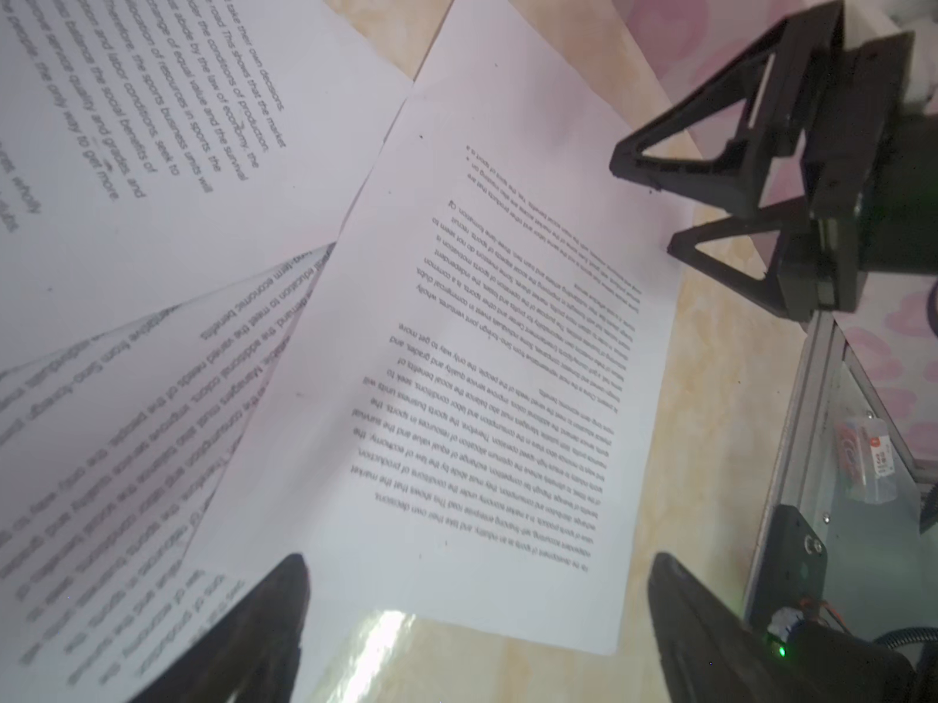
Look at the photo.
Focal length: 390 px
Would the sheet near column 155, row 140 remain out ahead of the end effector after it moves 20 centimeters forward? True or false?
False.
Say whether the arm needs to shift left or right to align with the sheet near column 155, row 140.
Left.
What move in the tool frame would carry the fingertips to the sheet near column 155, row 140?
10.8 centimeters to the left, then 8.8 centimeters up, then 9.1 centimeters forward.
